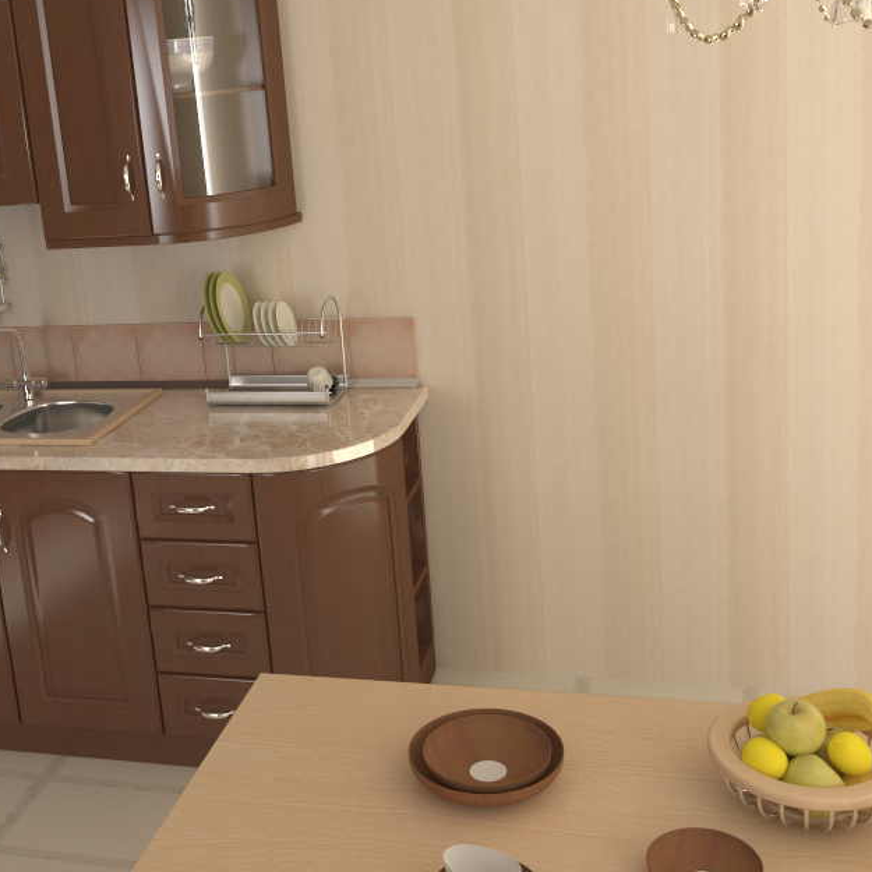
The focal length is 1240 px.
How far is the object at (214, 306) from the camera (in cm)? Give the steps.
Edge pixels: (210, 272), (218, 333)
Physical size ≈ 16.3 cm
Size in the image = √((218 − 210)² + (333 − 272)²) = 62 px
Depth = focal length × physical size ÷ size in the image = 1240 × 16.3 ÷ 62 = 326.0 cm
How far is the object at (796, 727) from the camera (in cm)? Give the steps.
Edge pixels: (765, 727), (827, 727)
Physical size ≈ 7.5 cm
Size in the image = 827 − 765 = 62 px
Depth = focal length × physical size ÷ size in the image = 1240 × 7.5 ÷ 62 = 150.0 cm
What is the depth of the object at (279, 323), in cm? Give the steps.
Edge pixels: (280, 301), (280, 345)
Physical size ≈ 11.6 cm
Size in the image = 345 − 301 = 44 px
Depth = focal length × physical size ÷ size in the image = 1240 × 11.6 ÷ 44 = 326.9 cm
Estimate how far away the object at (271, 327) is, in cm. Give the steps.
Edge pixels: (266, 301), (272, 346)
Physical size ≈ 11.8 cm
Size in the image = √((272 − 266)² + (346 − 301)²) = 45 px
Depth = focal length × physical size ÷ size in the image = 1240 × 11.8 ÷ 45 = 325.2 cm
